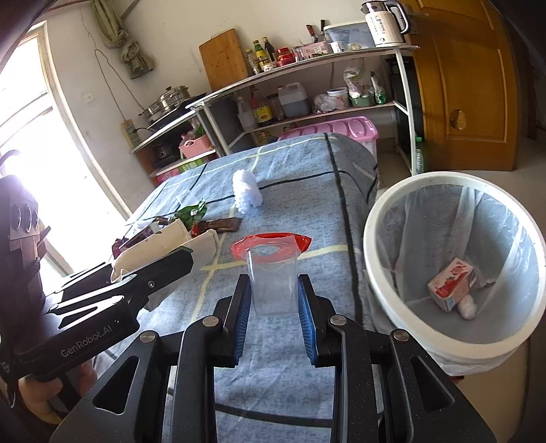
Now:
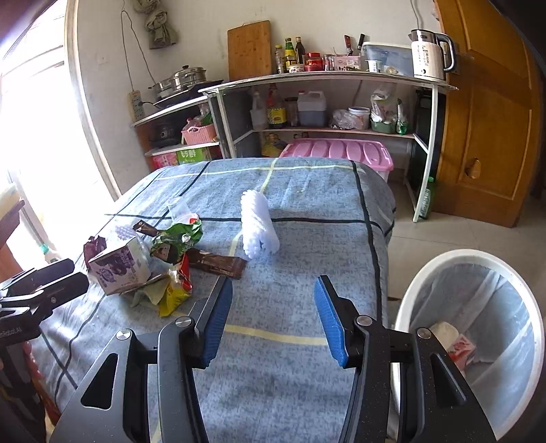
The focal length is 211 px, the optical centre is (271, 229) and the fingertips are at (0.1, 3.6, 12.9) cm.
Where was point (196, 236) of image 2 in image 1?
[202, 211]
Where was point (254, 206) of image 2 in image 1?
[242, 178]
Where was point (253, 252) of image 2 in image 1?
[245, 210]
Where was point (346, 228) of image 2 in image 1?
[317, 179]
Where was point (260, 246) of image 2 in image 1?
[250, 205]
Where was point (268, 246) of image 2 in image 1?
[253, 200]
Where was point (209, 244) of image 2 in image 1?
[213, 216]
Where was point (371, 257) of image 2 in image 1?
[338, 193]
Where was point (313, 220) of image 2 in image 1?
[291, 180]
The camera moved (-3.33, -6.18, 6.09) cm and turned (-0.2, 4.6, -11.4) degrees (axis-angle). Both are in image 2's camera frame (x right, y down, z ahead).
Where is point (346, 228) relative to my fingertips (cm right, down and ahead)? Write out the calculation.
Match in image 1: (317, 179)
Lens distortion: small
Corrected for the turn = (317, 179) rotated by (0.2, -4.6, 11.4) degrees = (309, 187)
Shift in y = 187 - 228 = -41 px
Pixels from centre = 187 - 229 = -42 px
Depth = (focal length * move down - pixels from centre * move ahead) / shift = (211 * (-6.18) - (-42) * 6.09) / (-41) = (-1303.98 - (-255.78)) / (-41) = -1048.2 / (-41) = 25.6 cm
Right of the camera ≈ 9.5 cm
Down from the camera ≈ -0.1 cm
From the fingertips = (right, down, depth) - fingertips = (9.5, -0.1, 25.6) - (0.1, 3.6, 12.9) = (9.4, -3.7, 12.7) cm
Is that point where the fingertips would close? no
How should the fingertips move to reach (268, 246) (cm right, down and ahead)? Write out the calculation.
Match in image 1: (253, 200)
Lens distortion: small
Corrected for the turn = (253, 200) rotated by (0.2, -4.6, 11.4) degrees = (242, 194)
Shift in y = 194 - 246 = -52 px
Pixels from centre = 194 - 229 = -35 px
Depth = (focal length * move down - pixels from centre * move ahead) / shift = (211 * (-6.18) - (-35) * 6.09) / (-52) = (-1303.98 - (-213.15)) / (-52) = -1090.83 / (-52) = 21.0 cm
Right of the camera = (x - centre x) * depth / focal length = (268 - 271) * 21.0 / 211 = -0.3 cm
Down from the camera = (y - centre y) * depth / focal length = (246 - 229) * 21.0 / 211 = 1.7 cm
From the fingertips = (right, down, depth) - fingertips = (-0.3, 1.7, 21.0) - (0.1, 3.6, 12.9) = (-0.4, -1.9, 8.1) cm
Is that point where the fingertips would close? no
